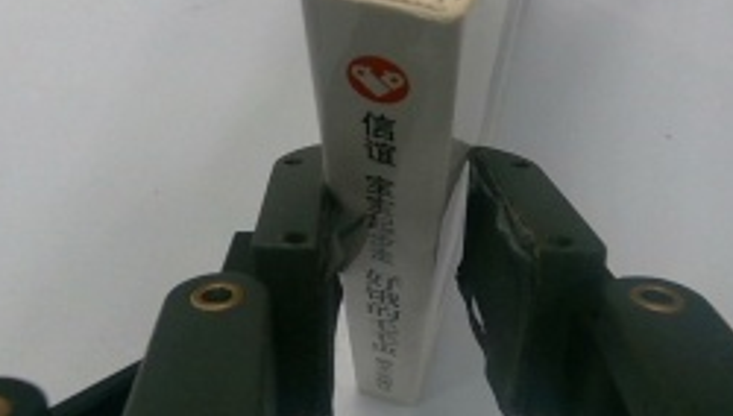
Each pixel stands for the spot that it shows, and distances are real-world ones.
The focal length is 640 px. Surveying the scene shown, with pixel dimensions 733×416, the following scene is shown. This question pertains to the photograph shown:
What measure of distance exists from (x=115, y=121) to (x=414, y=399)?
13.8 centimetres

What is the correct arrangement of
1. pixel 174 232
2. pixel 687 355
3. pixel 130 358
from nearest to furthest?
pixel 687 355, pixel 130 358, pixel 174 232

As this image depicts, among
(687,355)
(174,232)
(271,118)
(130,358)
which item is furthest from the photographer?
(271,118)

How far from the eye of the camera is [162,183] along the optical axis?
0.20m

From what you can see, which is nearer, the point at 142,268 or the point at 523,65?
the point at 142,268

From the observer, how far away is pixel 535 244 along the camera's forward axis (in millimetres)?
79

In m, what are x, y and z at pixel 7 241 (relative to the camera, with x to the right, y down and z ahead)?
(-0.110, 0.010, 0.194)

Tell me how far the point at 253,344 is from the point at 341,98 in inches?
1.20

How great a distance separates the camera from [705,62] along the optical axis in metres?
0.23

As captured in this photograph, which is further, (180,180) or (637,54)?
(637,54)

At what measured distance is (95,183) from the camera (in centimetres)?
20.4

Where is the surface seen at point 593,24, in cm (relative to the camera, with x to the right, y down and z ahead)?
(8.5, -6.8, 23.8)

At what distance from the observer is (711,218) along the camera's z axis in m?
0.19

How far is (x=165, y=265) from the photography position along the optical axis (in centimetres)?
18.8

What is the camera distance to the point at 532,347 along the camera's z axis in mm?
82

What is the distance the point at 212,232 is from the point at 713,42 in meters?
0.19

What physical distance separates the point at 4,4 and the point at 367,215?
0.23 m

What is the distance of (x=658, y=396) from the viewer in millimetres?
61

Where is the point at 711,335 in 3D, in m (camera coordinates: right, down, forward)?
(0.038, 0.014, 0.070)

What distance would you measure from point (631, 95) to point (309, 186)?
16.4cm

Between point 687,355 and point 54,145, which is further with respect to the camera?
point 54,145

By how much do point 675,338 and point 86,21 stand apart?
241mm

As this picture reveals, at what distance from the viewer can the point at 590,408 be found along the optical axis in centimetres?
7.7
